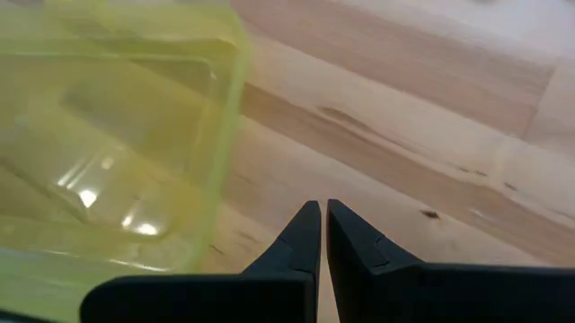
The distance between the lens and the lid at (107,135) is 16.7 cm.
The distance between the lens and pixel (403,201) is 13.3 cm.
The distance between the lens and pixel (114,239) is 15.2 cm.
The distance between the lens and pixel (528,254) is 12.0 cm.
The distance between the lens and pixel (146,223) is 15.1 cm.
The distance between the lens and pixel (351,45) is 15.4 cm.
